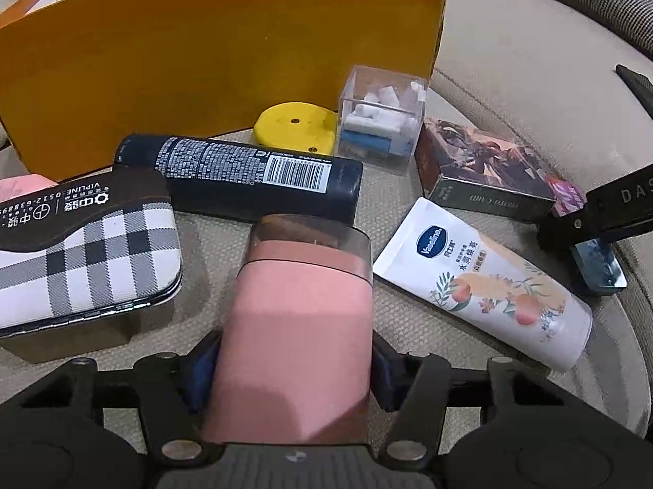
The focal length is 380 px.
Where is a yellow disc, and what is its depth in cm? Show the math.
Location: (294, 126)
Opposite edges: (256, 121), (336, 131)
Size in the image = sqrt((336 - 256)^2 + (131 - 121)^2) = 81 px
Real size ≈ 4.8 cm
Depth = focal length * real size / size in the image = 380 * 4.8 / 81 = 22.5 cm
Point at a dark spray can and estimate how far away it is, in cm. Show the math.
Location: (243, 177)
Opposite edges: (231, 220), (242, 143)
Size in the image = sqrt((242 - 231)^2 + (220 - 143)^2) = 78 px
Real size ≈ 3.9 cm
Depth = focal length * real size / size in the image = 380 * 3.9 / 78 = 19.0 cm
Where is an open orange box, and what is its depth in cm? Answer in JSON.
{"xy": [202, 39], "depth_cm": 17.4}
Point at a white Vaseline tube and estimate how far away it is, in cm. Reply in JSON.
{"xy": [484, 280], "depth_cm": 15.5}
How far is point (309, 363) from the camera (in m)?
0.104
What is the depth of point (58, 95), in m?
0.168
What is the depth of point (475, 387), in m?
0.086
